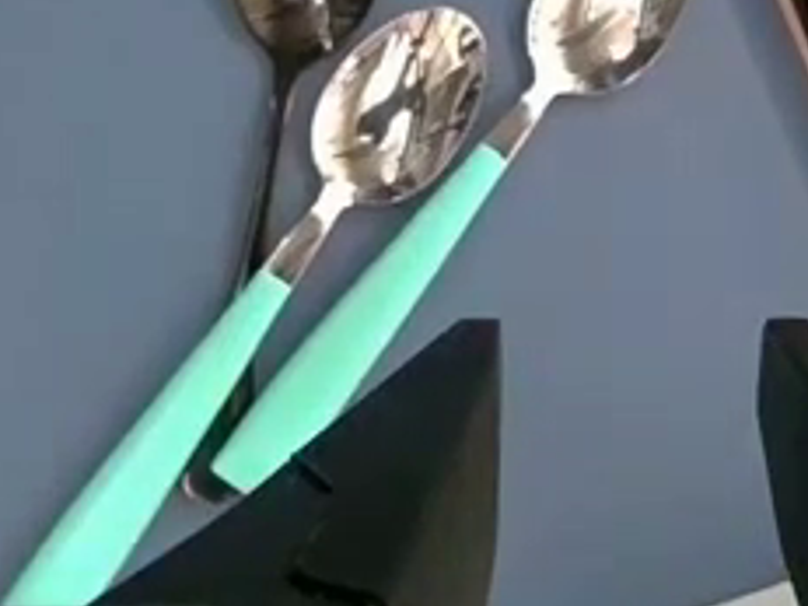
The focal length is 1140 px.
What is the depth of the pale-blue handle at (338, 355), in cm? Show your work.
Real span ≈ 10.9 cm
Opposite edges: (234, 484), (501, 155)
Span in the image = √((501 − 234)² + (484 − 155)²) = 424 px
Distance = focal length × real span ÷ span in the image = 1140 × 10.9 ÷ 424 = 29.3 cm
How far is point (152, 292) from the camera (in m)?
0.30
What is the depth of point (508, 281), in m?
0.32
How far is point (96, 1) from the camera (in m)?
0.30
